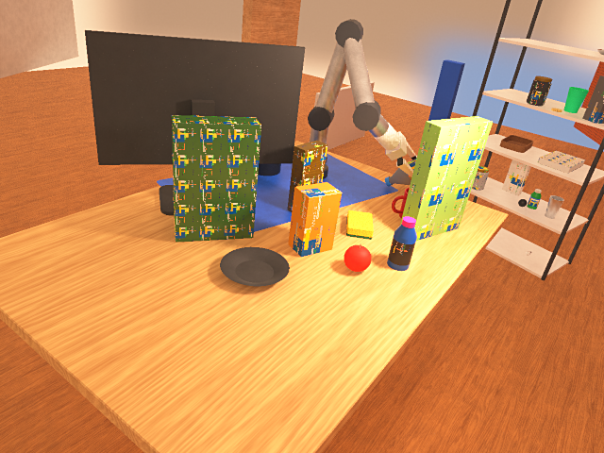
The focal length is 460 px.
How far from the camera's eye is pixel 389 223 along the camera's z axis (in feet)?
4.243

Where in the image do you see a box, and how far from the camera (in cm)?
(307,166), 121.4 cm

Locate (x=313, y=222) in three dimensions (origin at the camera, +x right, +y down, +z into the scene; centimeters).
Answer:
(2.7, -1.0, 105.5)

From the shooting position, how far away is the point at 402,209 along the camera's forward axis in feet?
4.325

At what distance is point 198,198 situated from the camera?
104.3 cm

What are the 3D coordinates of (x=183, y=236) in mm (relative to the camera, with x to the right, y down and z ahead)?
(-276, 23, 1079)

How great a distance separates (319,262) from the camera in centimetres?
107.6

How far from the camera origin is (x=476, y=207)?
1460mm

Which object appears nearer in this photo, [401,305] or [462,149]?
[401,305]

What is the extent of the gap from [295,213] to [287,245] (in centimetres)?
9.5

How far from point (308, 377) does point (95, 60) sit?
82.6 cm

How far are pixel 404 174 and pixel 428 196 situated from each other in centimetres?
30.0

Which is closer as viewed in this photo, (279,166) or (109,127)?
(109,127)

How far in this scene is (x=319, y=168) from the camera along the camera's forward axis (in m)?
1.261

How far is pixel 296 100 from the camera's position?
4.000 feet

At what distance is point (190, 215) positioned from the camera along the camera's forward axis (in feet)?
3.469

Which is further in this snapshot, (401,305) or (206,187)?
(206,187)

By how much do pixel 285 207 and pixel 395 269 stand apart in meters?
0.380

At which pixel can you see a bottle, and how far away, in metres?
(402,244), 1.051 metres
